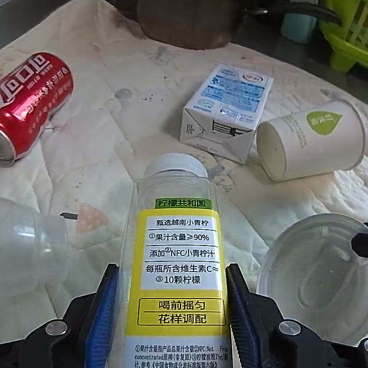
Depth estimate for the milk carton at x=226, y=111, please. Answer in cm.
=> 24.2 centimeters
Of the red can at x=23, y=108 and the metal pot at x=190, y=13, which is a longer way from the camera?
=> The metal pot
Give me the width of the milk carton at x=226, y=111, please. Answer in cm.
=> 6.4 centimeters
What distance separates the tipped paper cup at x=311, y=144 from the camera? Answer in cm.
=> 21.4 centimeters
